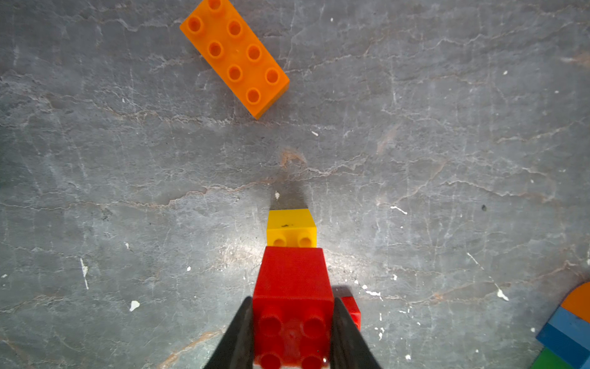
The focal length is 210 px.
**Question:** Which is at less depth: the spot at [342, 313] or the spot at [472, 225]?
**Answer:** spot at [342, 313]

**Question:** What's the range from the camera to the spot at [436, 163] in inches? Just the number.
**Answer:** 6.6

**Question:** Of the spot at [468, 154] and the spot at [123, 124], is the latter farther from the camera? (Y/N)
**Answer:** N

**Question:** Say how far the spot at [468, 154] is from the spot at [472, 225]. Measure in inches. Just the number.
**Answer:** 2.3

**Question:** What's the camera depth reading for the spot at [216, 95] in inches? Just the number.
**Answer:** 5.8

